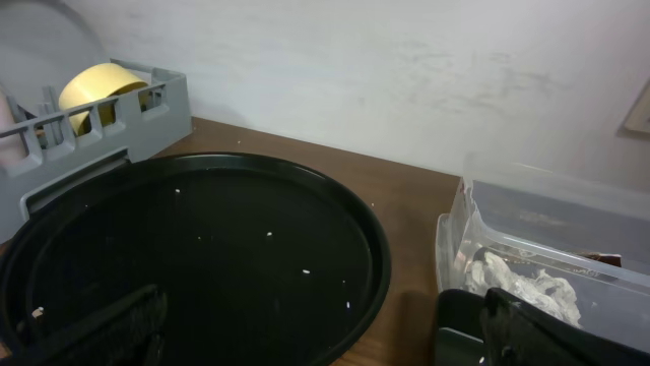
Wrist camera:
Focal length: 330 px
Report the distance the black tray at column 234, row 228 lies ahead of the fingertips along the gripper's heading.
A: 90 mm B: 428 mm C: 151 mm D: 254 mm
Answer: D
How far should the hand move laterally to line up with the black tray?
A: right: 104 mm B: left: 104 mm
Answer: B
